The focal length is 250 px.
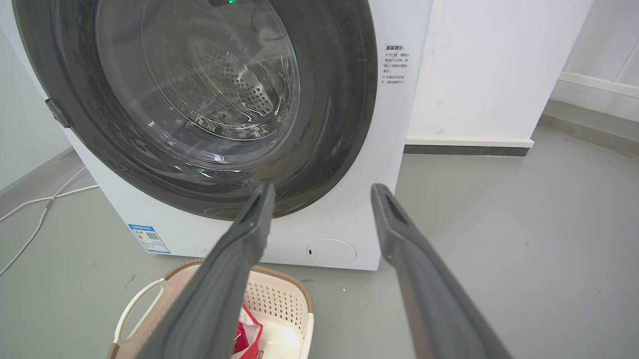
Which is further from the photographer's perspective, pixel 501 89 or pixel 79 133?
pixel 501 89

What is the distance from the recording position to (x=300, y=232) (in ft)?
1.77

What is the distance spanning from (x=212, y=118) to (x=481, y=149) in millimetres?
1049

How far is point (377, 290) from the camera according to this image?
59.5 centimetres

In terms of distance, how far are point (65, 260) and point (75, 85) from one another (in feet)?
2.14

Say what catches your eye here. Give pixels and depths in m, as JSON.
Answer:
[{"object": "basket", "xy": [279, 299], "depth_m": 0.508}]

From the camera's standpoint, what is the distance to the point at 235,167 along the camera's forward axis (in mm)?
436

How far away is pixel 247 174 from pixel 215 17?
24.0cm

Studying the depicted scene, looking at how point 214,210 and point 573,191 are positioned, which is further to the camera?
point 573,191

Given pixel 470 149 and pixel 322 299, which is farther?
pixel 470 149

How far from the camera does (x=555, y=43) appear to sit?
75.7 centimetres

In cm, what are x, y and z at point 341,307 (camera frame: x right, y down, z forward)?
(5.6, 30.3, 56.8)

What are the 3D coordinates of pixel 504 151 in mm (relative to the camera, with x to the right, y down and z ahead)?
(781, -105, 1013)

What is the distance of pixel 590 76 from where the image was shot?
40.84 inches

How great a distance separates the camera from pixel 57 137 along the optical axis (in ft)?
3.50

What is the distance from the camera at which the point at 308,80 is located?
317 mm

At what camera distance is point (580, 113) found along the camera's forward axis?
3.700 feet

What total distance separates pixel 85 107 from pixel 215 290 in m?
0.49
